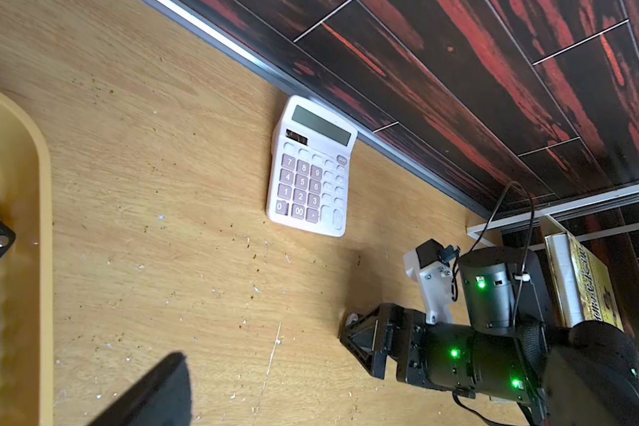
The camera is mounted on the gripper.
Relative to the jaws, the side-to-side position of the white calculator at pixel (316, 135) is 62 mm to the left.
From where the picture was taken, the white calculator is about 484 mm away.
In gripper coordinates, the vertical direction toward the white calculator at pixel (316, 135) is down.
